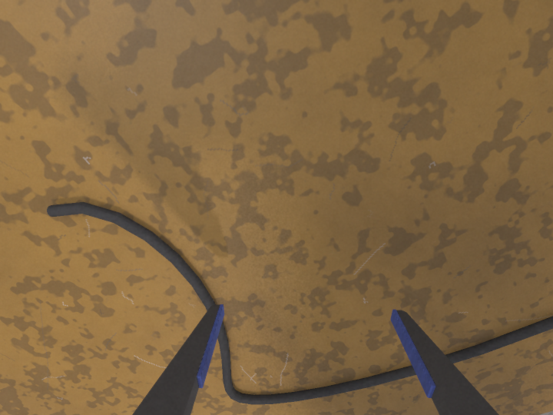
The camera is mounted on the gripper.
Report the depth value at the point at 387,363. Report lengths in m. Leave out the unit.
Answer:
0.161
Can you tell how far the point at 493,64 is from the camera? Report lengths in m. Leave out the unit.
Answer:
0.096
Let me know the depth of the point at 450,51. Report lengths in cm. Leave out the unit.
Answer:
9.4
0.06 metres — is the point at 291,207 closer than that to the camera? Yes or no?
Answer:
No
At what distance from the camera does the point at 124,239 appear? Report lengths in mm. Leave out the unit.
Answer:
124
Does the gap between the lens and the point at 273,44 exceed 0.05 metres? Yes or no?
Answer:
Yes
